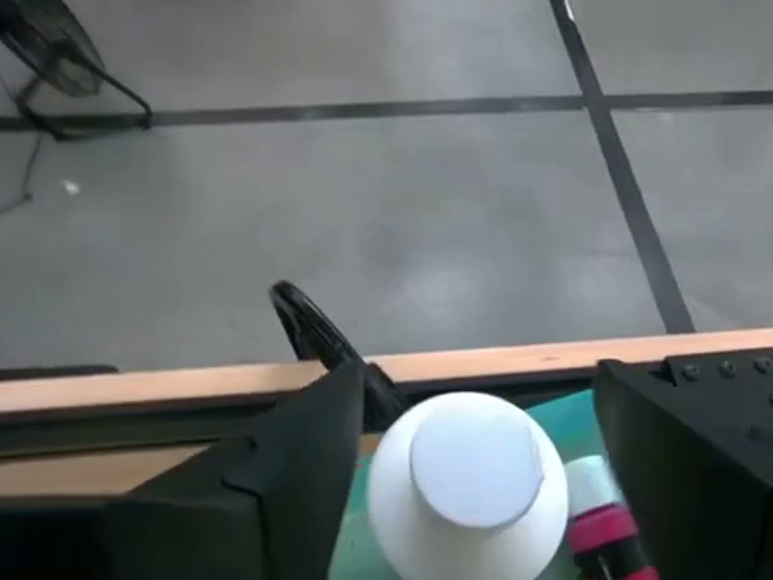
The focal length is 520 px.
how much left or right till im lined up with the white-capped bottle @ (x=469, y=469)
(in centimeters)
0.5 cm to the left
